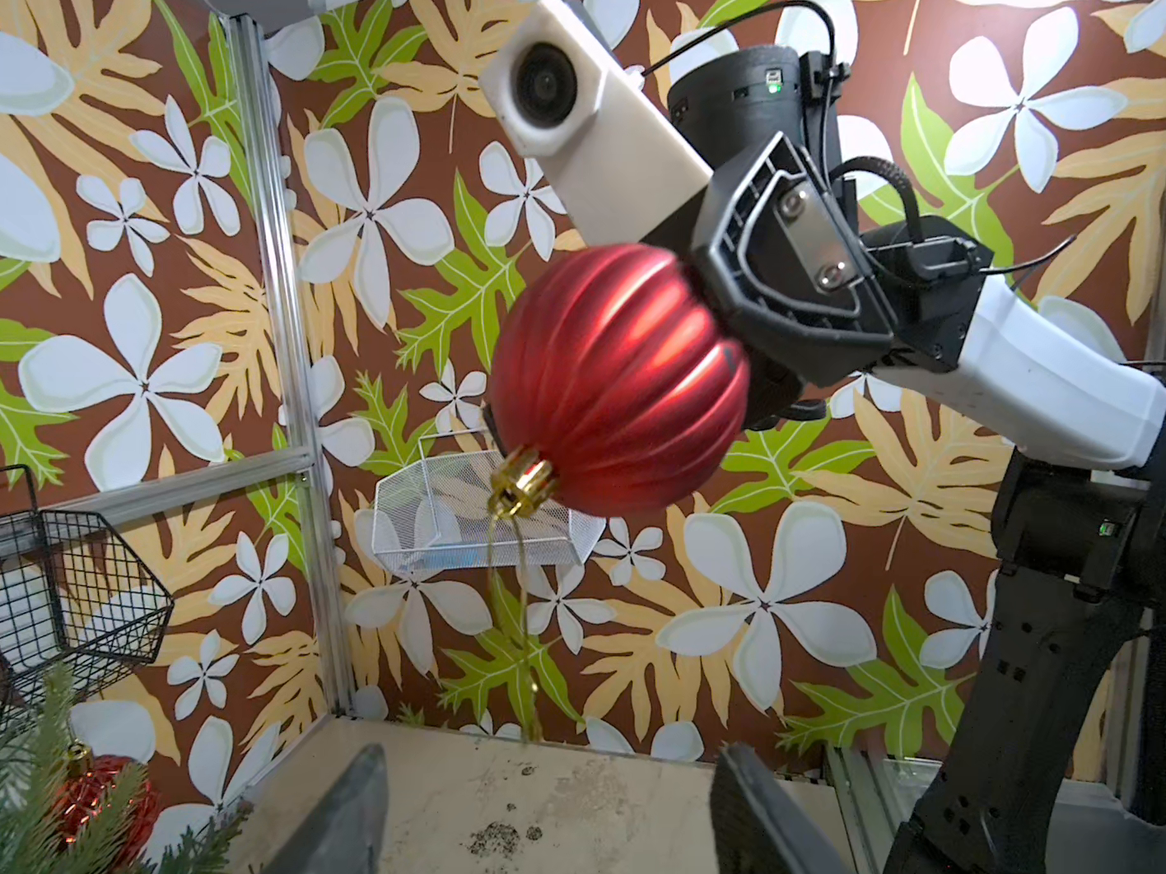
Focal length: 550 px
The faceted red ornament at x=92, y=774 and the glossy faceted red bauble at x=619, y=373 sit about 0.333 metres from each other.
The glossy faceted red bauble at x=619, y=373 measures 0.051 metres across.
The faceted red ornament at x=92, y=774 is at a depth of 0.272 metres.
